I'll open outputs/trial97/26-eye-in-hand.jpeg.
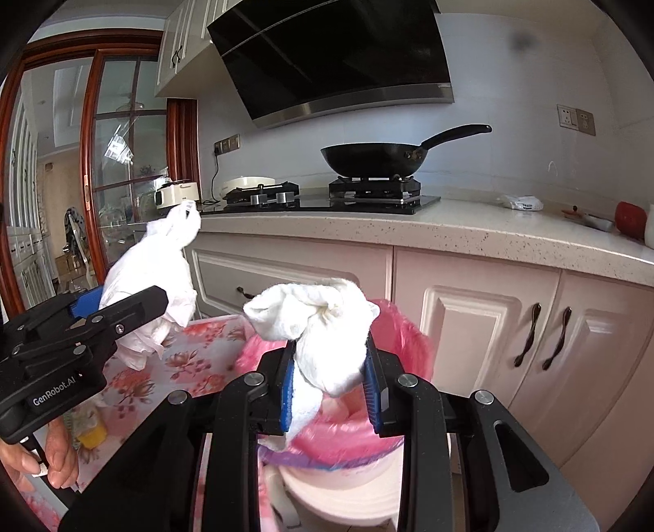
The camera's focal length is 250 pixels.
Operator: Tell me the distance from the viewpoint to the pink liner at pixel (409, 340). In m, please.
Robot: 0.316 m.
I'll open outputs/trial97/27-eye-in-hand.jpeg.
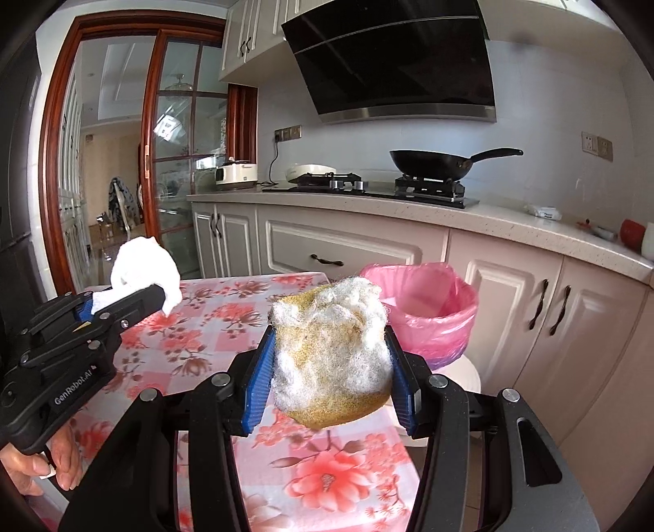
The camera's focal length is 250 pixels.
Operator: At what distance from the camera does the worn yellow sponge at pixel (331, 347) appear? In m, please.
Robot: 0.100 m.
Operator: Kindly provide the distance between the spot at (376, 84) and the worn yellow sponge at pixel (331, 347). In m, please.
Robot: 1.178 m.
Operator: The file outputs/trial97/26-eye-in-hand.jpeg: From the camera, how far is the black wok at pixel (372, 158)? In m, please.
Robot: 0.568 m.
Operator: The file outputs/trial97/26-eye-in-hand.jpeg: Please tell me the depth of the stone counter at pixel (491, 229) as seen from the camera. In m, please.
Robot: 0.294 m.
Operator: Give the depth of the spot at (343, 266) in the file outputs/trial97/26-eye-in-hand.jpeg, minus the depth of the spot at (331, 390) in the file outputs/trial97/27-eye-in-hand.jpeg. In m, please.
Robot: 0.380 m.
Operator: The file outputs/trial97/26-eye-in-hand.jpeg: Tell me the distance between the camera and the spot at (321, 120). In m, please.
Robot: 0.970 m.
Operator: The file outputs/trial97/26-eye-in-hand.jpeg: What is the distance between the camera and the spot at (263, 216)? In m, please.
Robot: 0.505 m.
